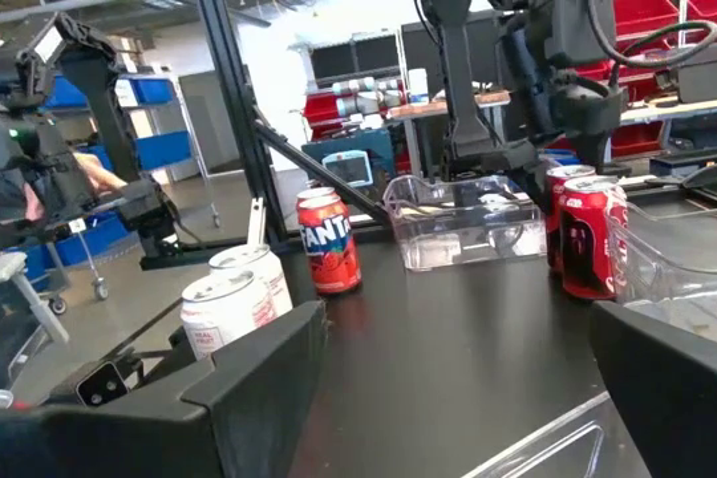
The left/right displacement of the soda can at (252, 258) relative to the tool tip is 6.4 inches left.
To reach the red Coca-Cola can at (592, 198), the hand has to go right.
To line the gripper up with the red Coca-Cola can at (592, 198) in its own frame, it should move 6.4 inches right and 2.2 inches down.
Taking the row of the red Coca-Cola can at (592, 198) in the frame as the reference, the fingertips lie below it.
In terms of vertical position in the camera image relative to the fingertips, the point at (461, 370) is further down.
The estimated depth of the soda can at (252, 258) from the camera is 15.3 inches.
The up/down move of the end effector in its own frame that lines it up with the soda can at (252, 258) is 3.7 inches down.
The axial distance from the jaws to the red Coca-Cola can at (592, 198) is 12.9 inches.
